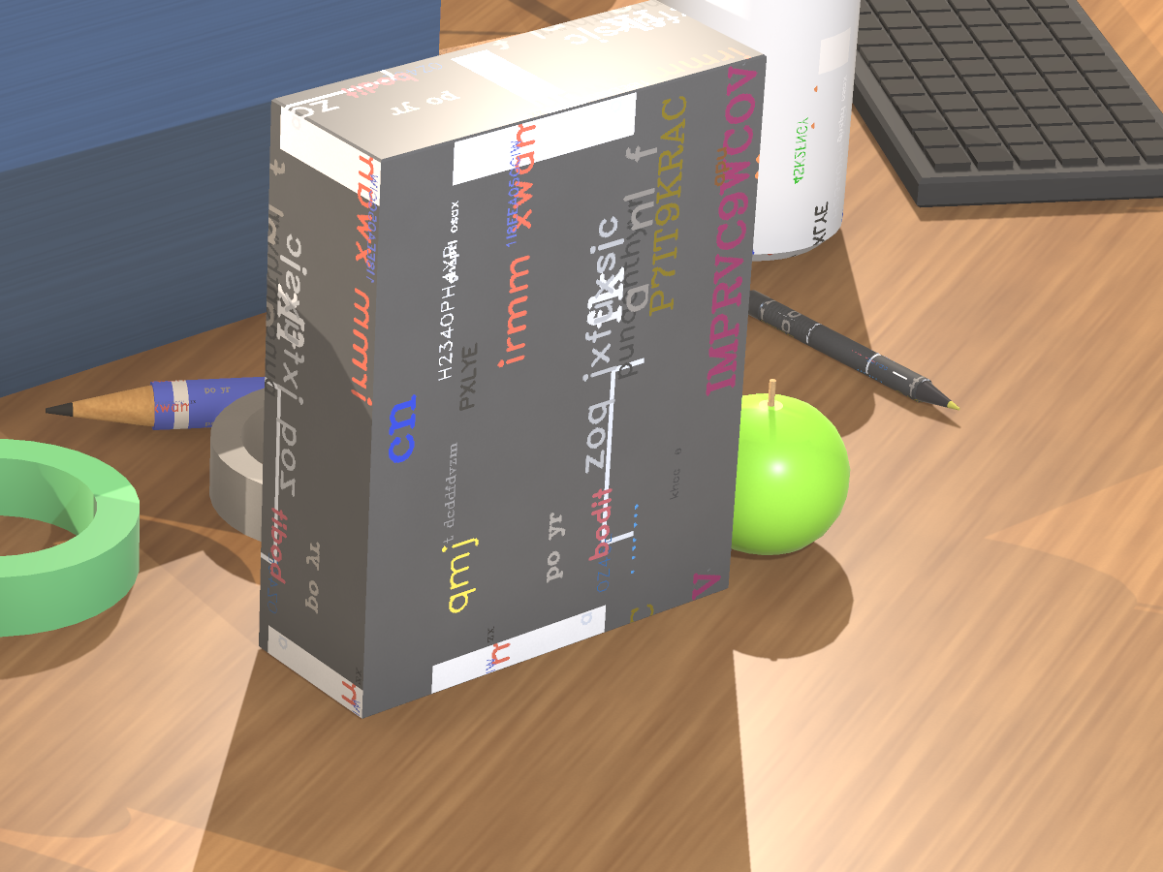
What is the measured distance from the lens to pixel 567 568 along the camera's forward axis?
1738 mm

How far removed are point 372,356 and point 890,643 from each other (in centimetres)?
24.5

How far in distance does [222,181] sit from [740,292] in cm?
28.8

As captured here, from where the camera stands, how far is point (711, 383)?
1748mm

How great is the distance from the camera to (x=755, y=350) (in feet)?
6.487

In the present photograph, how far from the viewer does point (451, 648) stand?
5.627ft

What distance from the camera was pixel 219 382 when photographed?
188.6 cm

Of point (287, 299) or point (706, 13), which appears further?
point (706, 13)

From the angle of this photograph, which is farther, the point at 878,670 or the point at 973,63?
the point at 973,63

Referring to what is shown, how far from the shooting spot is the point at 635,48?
1.700m

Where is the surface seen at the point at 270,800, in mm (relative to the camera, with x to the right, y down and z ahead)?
(-104, 123, 1650)

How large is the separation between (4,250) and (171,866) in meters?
0.353

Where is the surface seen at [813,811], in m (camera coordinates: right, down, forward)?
(0.079, 0.127, 1.662)

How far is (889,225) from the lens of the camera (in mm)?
2092

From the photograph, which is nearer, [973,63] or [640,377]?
[640,377]

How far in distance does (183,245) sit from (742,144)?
0.315 m

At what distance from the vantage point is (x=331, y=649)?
1.704 meters
